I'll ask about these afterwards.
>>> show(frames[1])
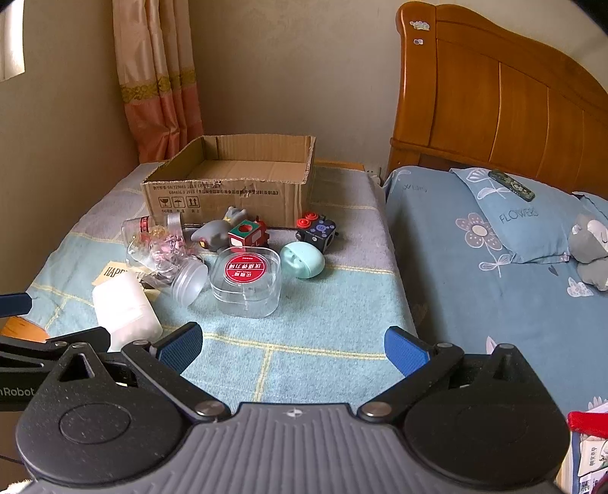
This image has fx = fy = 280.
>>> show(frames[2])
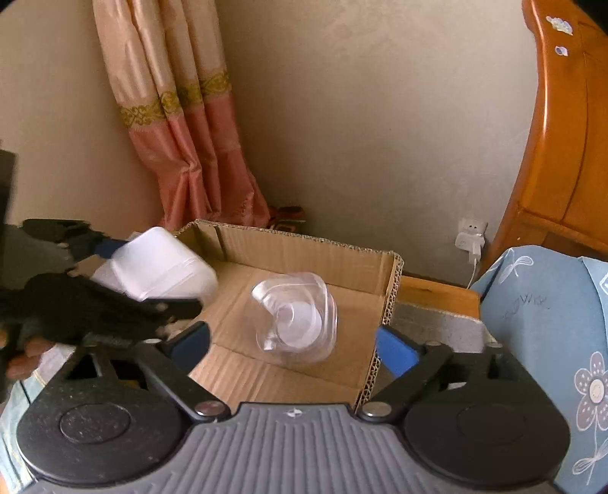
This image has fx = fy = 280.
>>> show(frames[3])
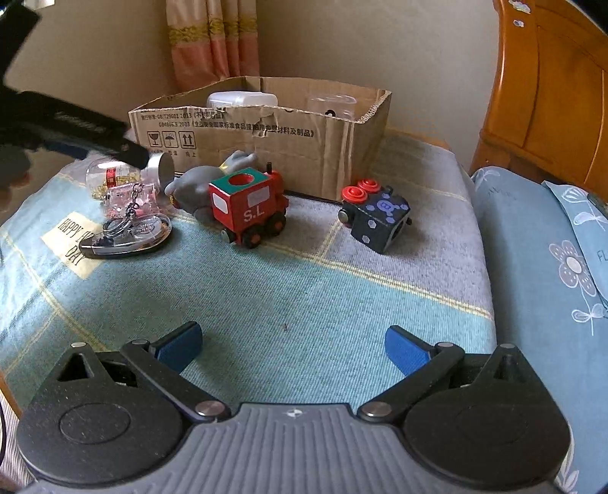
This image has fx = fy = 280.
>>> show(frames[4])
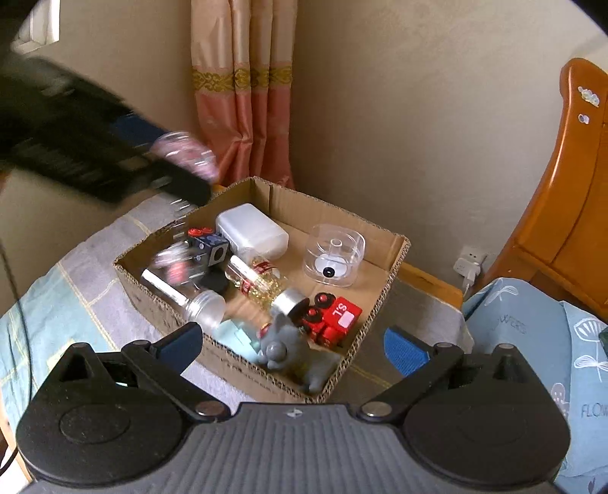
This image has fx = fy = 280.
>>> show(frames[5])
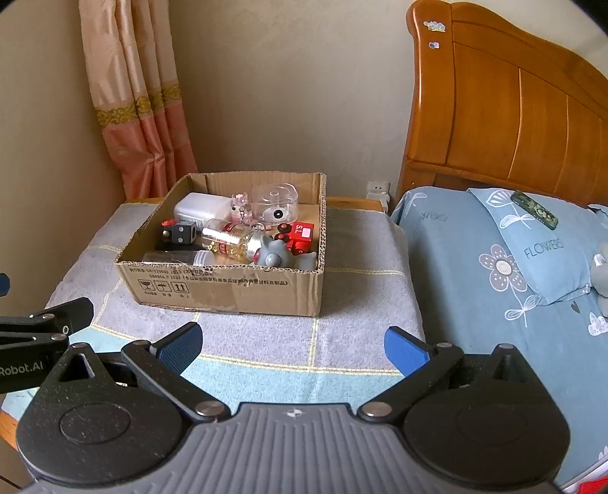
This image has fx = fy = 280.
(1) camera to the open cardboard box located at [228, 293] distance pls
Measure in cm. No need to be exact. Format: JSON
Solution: {"value_cm": 32}
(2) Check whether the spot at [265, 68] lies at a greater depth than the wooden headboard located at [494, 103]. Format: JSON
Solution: {"value": true}
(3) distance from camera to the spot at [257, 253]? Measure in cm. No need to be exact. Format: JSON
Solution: {"value_cm": 34}
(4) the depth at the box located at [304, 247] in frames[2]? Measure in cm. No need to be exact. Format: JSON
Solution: {"value_cm": 30}
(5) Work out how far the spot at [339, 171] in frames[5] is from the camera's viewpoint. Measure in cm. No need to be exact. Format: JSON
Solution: {"value_cm": 101}
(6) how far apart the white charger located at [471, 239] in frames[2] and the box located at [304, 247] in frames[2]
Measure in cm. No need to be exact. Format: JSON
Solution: {"value_cm": 67}
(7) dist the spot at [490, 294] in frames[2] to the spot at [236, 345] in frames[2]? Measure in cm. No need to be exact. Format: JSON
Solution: {"value_cm": 59}
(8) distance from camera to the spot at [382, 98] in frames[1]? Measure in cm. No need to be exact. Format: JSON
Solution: {"value_cm": 90}
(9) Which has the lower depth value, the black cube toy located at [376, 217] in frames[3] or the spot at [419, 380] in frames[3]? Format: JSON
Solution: {"value": "spot at [419, 380] in frames[3]"}
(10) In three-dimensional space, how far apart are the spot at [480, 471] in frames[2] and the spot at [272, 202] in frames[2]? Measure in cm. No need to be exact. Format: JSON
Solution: {"value_cm": 99}
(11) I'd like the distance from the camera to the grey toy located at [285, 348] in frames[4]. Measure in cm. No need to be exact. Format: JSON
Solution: {"value_cm": 23}
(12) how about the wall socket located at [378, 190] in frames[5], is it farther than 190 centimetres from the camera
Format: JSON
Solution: {"value": false}
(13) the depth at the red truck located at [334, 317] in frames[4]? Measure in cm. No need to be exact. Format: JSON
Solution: {"value_cm": 28}
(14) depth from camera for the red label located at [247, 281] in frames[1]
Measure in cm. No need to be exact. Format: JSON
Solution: {"value_cm": 29}
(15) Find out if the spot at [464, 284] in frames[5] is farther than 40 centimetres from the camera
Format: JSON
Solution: {"value": true}
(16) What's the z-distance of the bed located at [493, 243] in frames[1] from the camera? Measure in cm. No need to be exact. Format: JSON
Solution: {"value_cm": 58}
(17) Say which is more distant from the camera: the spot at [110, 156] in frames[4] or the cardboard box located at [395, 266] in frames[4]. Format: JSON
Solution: {"value": "cardboard box located at [395, 266] in frames[4]"}
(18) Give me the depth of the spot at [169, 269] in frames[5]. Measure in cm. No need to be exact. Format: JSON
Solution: {"value_cm": 30}
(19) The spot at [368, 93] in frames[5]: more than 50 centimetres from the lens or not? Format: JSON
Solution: {"value": true}
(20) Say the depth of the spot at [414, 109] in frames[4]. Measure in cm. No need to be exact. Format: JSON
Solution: {"value_cm": 66}
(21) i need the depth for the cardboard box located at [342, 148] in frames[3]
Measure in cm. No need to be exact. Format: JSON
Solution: {"value_cm": 20}
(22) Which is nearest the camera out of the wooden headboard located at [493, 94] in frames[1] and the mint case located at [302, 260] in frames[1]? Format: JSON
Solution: {"value": "mint case"}
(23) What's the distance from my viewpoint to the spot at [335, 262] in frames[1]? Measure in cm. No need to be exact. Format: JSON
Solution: {"value_cm": 37}
